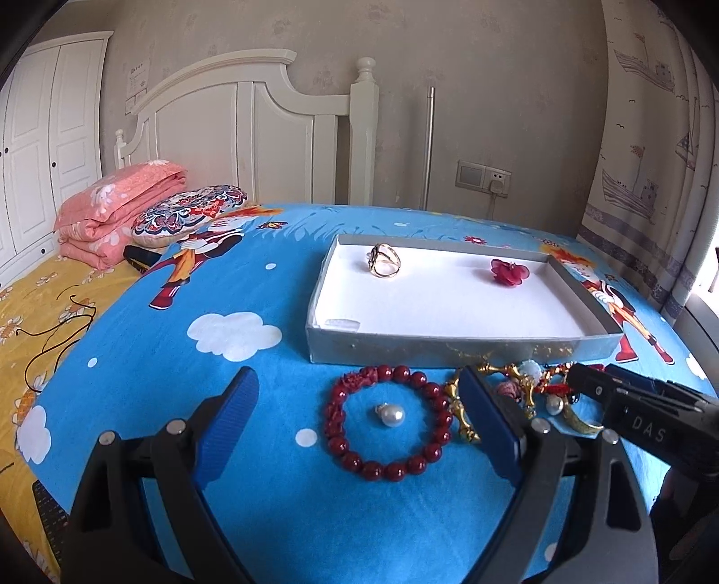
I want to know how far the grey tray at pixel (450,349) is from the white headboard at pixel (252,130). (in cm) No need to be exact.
Estimated: 98 centimetres.
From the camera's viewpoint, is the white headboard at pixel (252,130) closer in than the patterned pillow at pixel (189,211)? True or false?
False
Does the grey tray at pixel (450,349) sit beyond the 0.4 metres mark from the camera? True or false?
False
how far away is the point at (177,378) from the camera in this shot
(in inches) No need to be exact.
Its depth is about 6 inches.
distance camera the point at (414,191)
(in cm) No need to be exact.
That's 82 centimetres.
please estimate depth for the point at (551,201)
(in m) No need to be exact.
Looks like 0.69 metres.
